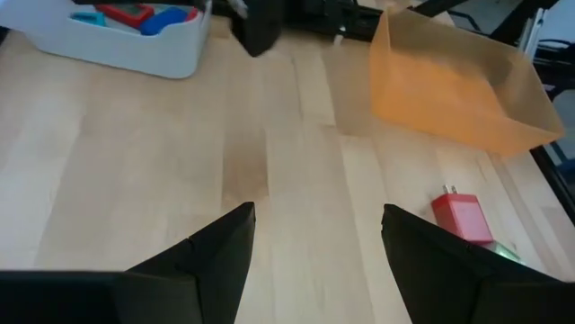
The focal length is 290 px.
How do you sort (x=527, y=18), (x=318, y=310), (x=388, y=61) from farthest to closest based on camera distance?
(x=527, y=18) > (x=388, y=61) > (x=318, y=310)

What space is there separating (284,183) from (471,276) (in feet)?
0.846

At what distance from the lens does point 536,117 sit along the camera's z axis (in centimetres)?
41.8

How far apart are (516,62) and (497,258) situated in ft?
1.838

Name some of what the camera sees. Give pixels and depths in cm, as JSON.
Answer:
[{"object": "grey plastic tray", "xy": [145, 49], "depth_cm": 30.8}, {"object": "red block", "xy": [460, 216], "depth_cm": 31.6}]

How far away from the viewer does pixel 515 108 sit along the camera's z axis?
459mm

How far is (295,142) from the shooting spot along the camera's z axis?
0.346 metres

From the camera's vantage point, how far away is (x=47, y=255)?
227 millimetres

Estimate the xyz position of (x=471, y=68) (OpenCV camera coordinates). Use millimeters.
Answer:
(323, -171, 513)

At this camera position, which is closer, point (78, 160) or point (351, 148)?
point (78, 160)

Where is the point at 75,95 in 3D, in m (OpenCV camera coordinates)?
(-0.227, -0.073, 0.304)

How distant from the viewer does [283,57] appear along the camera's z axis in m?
0.421

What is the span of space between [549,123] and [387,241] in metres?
0.447

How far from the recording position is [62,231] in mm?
238

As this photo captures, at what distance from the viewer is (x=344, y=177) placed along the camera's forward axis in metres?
0.337

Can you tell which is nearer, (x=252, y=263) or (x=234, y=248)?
(x=234, y=248)

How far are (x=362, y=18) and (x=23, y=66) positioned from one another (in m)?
0.466

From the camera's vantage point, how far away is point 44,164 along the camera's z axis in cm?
26.1
